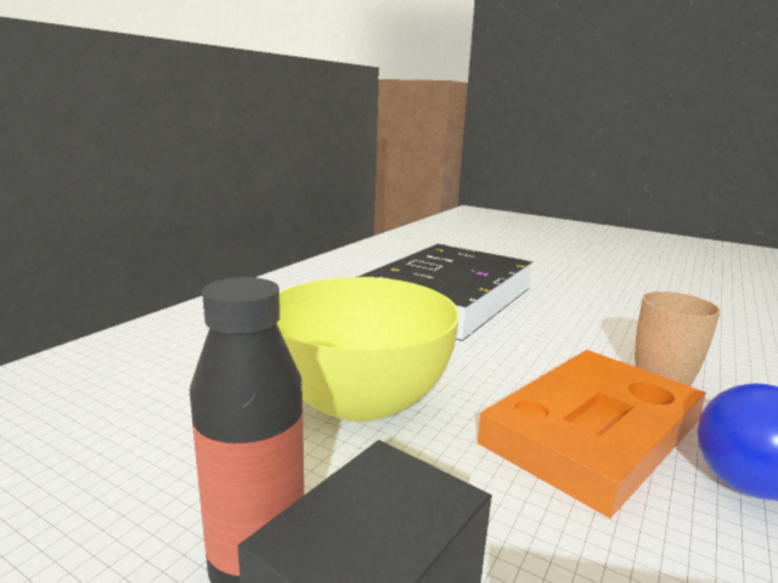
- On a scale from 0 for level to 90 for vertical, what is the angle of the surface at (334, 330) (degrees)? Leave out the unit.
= 61
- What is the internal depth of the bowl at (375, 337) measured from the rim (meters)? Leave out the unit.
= 0.071
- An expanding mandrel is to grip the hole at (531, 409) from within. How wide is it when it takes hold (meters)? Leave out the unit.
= 0.022
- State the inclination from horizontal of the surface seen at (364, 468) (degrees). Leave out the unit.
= 0
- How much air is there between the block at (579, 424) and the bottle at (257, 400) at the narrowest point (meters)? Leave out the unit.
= 0.136
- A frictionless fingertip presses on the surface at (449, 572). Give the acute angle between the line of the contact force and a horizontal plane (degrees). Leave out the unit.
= 0
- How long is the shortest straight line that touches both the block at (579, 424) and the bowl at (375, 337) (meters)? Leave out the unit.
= 0.035
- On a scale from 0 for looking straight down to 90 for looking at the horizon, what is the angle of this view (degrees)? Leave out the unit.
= 70
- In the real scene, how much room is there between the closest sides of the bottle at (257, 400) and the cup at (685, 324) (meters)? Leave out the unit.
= 0.300
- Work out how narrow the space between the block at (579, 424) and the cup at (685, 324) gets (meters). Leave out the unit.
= 0.014
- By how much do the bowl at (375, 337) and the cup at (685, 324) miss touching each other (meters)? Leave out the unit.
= 0.158
